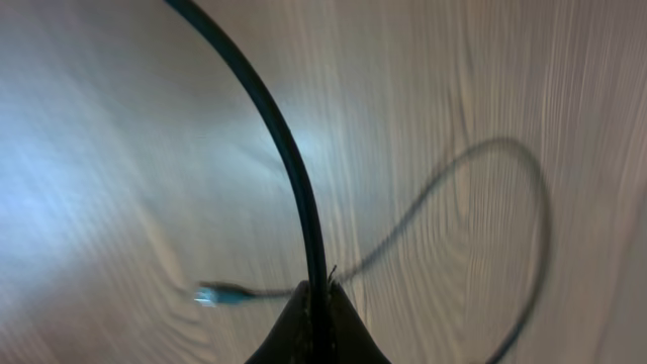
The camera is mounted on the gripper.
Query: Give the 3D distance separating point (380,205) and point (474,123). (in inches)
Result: 4.6 in.
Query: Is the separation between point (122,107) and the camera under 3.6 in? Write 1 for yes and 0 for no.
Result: 0
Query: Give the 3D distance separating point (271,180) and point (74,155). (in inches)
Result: 5.6 in.
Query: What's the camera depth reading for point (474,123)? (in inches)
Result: 12.1 in.
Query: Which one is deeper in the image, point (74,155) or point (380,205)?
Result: Point (380,205).
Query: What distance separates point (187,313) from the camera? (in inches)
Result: 11.9 in.
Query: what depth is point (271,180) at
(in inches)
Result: 10.8 in.
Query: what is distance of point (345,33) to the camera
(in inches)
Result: 9.8 in.
